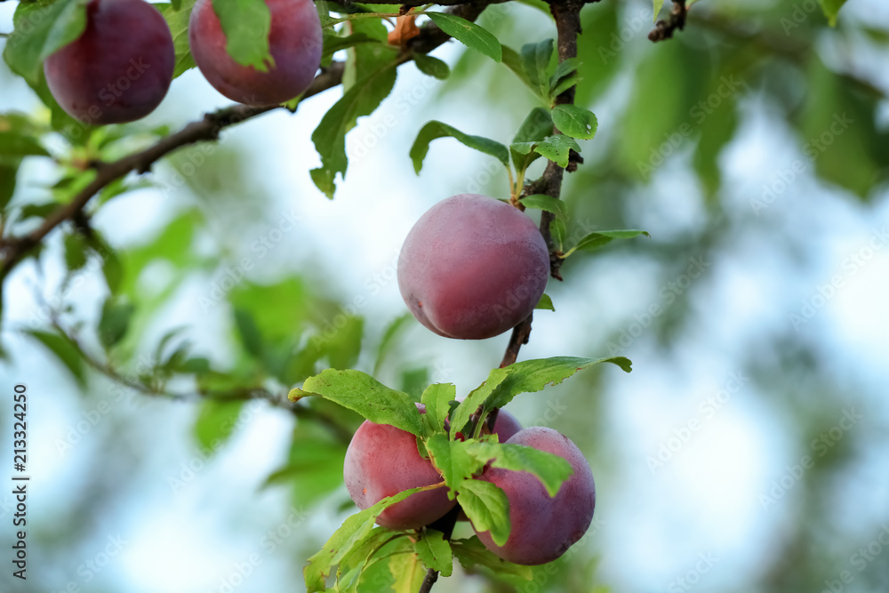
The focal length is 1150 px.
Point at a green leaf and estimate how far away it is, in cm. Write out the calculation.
Location: (545, 374)
Edge pixels: (495, 388), (627, 358)
Size in the image = √((627 − 495)² + (388 − 358)²) = 135 px
Physical size ≈ 3.8 cm
Depth = focal length × physical size / size in the image = 1150 × 3.8 / 135 = 32.4 cm
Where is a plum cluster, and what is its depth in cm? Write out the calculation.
Location: (523, 489)
Edge pixels: (345, 464), (594, 508)
Size in the image = √((594 − 345)² + (508 − 464)²) = 253 px
Physical size ≈ 7.2 cm
Depth = focal length × physical size / size in the image = 1150 × 7.2 / 253 = 32.7 cm
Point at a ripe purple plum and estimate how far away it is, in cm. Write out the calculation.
Location: (473, 267)
Edge pixels: (402, 293), (544, 242)
Size in the image = √((544 − 402)² + (293 − 242)²) = 151 px
Physical size ≈ 4.4 cm
Depth = focal length × physical size / size in the image = 1150 × 4.4 / 151 = 33.5 cm
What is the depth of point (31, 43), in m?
0.280
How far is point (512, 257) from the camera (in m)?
0.333
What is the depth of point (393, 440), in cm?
33.1
